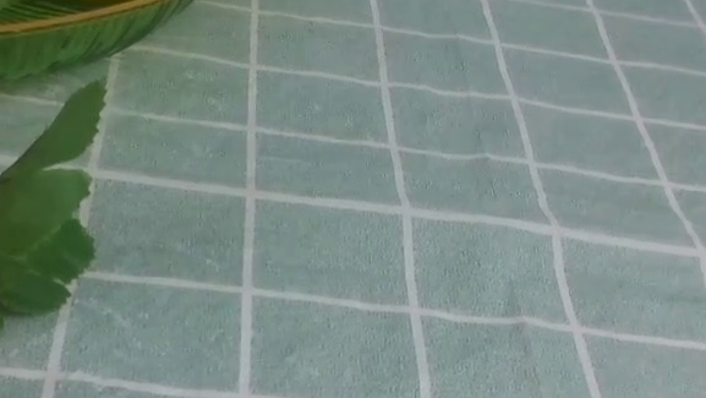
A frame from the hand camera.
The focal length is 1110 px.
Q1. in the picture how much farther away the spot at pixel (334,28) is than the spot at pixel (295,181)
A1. about 7.9 centimeters

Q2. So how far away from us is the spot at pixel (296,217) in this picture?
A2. about 33.4 centimeters

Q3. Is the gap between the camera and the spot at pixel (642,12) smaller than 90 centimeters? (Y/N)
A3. Y

